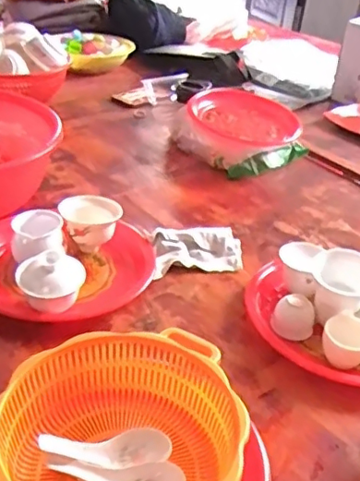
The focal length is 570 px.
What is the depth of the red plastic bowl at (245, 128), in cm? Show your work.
Endpoints: (177, 146), (285, 106)
Real span ≈ 23.7 cm
Apparent span = sqrt((285 - 177)^2 + (146 - 106)^2) = 115 px
Distance = focal length * real span / apparent span = 570 * 23.7 / 115 = 117.5 cm
